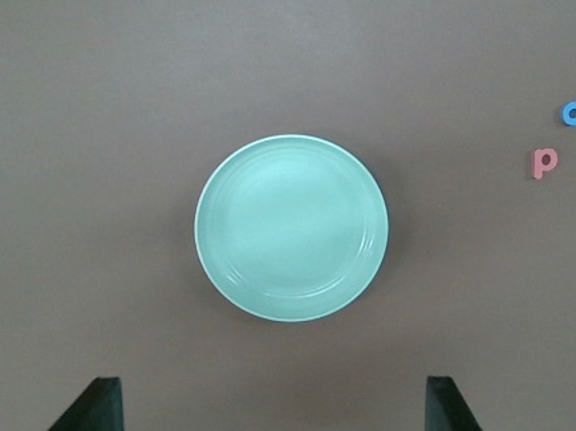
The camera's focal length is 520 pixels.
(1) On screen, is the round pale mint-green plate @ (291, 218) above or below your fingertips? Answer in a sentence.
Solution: The round pale mint-green plate @ (291, 218) appears above the fingertips in the 2D image.
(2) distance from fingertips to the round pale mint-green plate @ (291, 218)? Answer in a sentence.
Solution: Right now, the round pale mint-green plate @ (291, 218) is 38.4 cm from the gripper tips.
